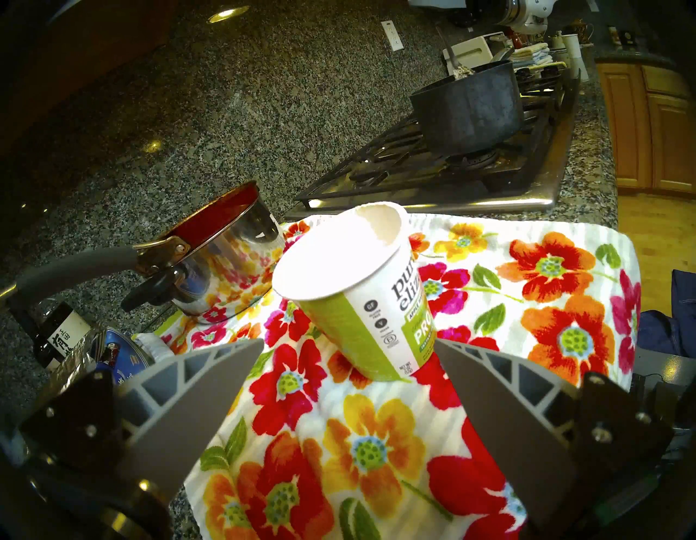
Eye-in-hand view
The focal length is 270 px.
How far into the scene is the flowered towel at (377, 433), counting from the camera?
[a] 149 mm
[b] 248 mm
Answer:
a
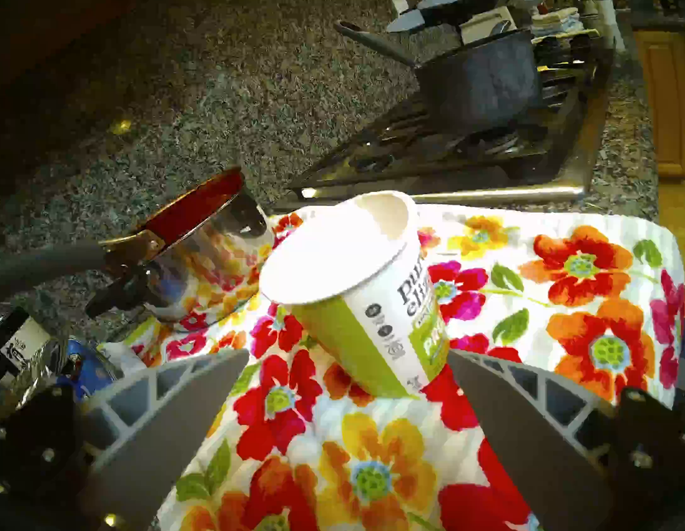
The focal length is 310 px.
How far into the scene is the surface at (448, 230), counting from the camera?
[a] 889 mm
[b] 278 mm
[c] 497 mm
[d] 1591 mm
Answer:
b
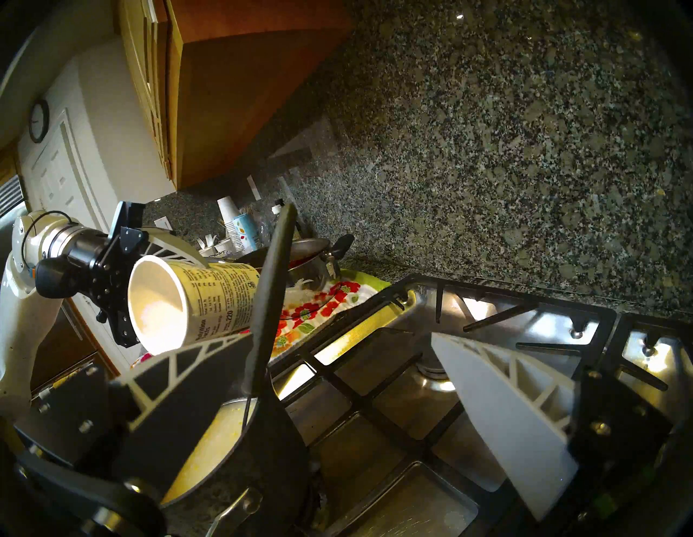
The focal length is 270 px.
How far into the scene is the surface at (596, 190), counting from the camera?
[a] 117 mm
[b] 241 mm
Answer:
b
